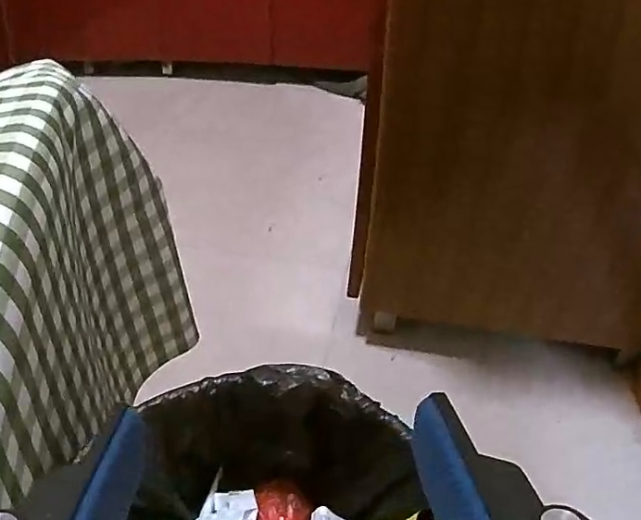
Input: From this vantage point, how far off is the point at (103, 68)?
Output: 194.3 centimeters
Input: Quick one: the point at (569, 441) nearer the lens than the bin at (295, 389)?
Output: no
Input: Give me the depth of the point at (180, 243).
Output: 117.4 centimeters
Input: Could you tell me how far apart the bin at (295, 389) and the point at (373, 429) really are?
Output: 4.9 centimeters
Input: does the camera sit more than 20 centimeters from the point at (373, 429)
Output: yes
